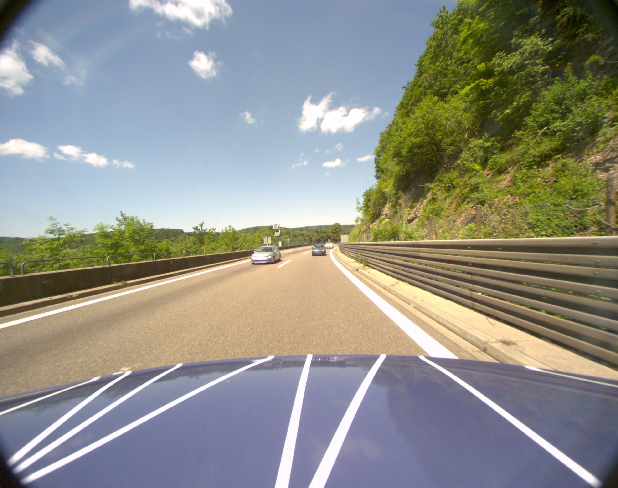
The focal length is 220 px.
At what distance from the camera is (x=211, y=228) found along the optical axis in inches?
1727

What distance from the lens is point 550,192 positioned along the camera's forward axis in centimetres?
687

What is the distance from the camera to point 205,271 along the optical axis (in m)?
14.1

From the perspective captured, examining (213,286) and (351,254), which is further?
(351,254)

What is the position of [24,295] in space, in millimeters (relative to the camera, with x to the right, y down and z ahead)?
(-7893, 1356, 5991)

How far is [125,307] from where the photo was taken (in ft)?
20.4

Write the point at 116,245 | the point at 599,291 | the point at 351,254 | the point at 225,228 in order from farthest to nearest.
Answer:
1. the point at 225,228
2. the point at 351,254
3. the point at 116,245
4. the point at 599,291

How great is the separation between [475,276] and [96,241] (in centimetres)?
2069

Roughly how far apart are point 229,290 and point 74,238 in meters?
13.4

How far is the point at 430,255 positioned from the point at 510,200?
17.5 ft

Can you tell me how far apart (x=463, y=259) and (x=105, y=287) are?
11.5 m

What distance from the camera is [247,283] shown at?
9.50m

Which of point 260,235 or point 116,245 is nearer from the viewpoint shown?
point 116,245

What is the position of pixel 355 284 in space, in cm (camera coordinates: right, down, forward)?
(176, 148, 841)

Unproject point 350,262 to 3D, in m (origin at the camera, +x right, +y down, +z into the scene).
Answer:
(2.94, 1.21, 15.96)

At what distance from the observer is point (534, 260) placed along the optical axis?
9.39 feet

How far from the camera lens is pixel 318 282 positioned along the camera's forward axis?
9.17 m

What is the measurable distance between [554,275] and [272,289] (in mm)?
7071

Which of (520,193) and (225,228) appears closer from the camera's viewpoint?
(520,193)

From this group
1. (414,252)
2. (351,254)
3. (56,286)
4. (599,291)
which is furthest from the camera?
(351,254)

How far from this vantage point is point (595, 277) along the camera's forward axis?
220cm

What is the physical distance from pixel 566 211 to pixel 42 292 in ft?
47.2

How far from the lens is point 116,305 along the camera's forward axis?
6417mm
